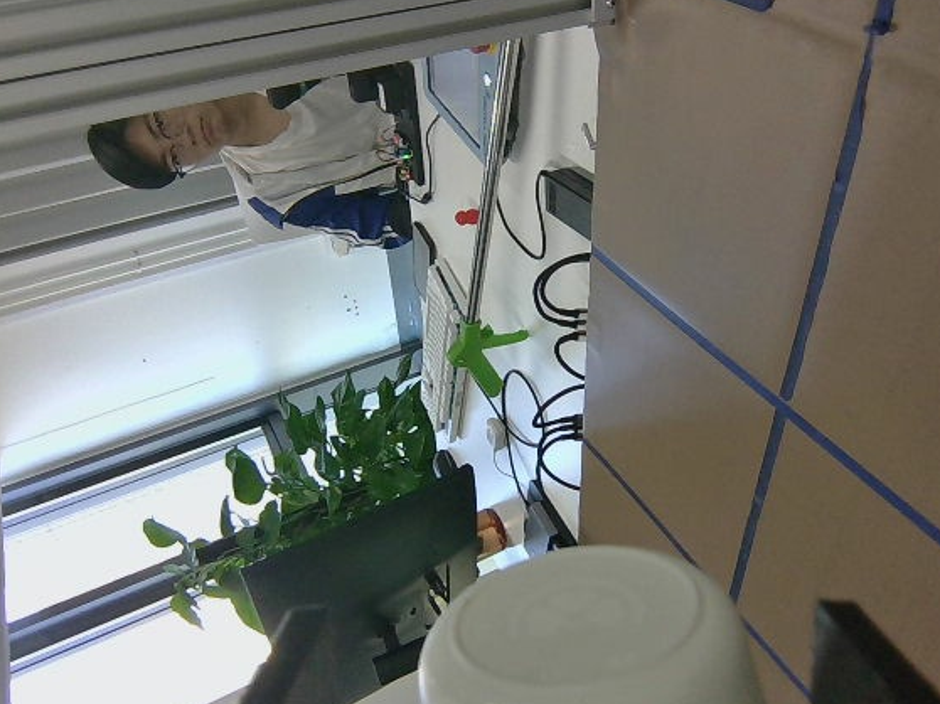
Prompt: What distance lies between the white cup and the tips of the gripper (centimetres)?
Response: 3 cm

